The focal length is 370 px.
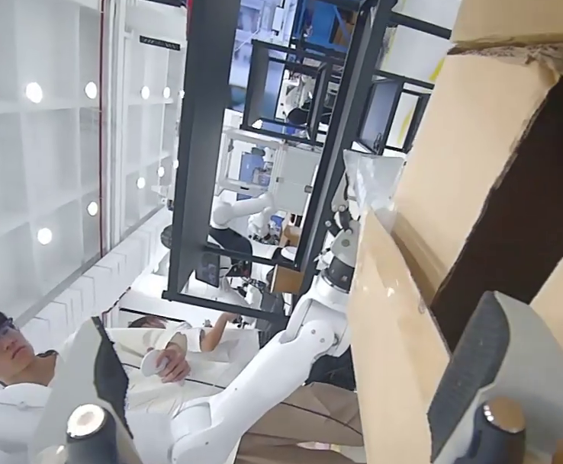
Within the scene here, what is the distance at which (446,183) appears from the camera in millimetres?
226

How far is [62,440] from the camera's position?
7.7 cm

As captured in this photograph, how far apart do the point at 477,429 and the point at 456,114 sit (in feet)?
0.692

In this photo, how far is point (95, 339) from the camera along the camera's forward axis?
102mm

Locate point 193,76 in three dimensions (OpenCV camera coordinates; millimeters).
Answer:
(-179, -304, 798)

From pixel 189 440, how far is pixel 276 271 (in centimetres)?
44.3

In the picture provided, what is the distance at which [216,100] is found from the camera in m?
0.988

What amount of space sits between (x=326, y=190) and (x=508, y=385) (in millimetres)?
796

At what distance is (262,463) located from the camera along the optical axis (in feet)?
2.975

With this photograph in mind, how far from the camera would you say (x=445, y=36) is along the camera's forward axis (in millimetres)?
1062

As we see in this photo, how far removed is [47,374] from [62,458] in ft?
3.908

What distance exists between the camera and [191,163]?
86.0 cm

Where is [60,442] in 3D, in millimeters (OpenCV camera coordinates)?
(-48, 46, 77)

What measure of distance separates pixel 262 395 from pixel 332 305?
18.6 centimetres

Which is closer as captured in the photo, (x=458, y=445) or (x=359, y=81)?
(x=458, y=445)

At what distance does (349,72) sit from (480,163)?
91.5 centimetres

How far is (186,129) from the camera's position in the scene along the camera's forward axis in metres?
0.827

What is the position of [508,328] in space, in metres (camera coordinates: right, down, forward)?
(0.051, 0.022, 0.078)

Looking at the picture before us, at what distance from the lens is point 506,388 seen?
2.73 inches
